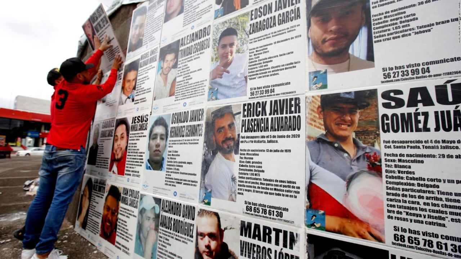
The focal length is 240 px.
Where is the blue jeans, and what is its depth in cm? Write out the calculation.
Position in the image: (53, 196)
Edges: (36, 251), (68, 149)
Size in pixels = √((68 − 36)² + (251 − 149)²) = 107 px
Physical size ≈ 84.6 cm
Depth = focal length × physical size / size in pixels = 240 × 84.6 / 107 = 189.8 cm
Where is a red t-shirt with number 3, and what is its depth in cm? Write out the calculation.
Position in the image: (76, 109)
Edges: (57, 146), (103, 53)
Size in pixels = √((103 − 57)² + (146 − 53)²) = 104 px
Physical size ≈ 86.6 cm
Depth = focal length × physical size / size in pixels = 240 × 86.6 / 104 = 199.8 cm
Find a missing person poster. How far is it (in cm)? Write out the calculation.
Position in the image: (255, 159)
Edges: (255, 101), (256, 216)
Size in pixels = √((256 − 255)² + (216 − 101)²) = 115 px
Physical size ≈ 59.7 cm
Depth = focal length × physical size / size in pixels = 240 × 59.7 / 115 = 124.6 cm
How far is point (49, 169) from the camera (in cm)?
195.7
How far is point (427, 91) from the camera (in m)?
0.919
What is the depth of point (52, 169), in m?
1.951
